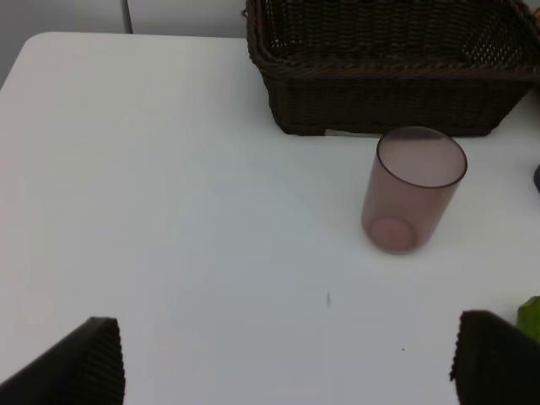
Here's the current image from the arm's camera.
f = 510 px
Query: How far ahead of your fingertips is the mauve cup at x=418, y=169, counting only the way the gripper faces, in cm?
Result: 29.9 centimetres.
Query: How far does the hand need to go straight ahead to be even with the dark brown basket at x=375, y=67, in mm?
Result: 368 millimetres.
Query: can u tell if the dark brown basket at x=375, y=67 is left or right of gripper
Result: Right.
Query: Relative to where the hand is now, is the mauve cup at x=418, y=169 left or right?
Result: Right.
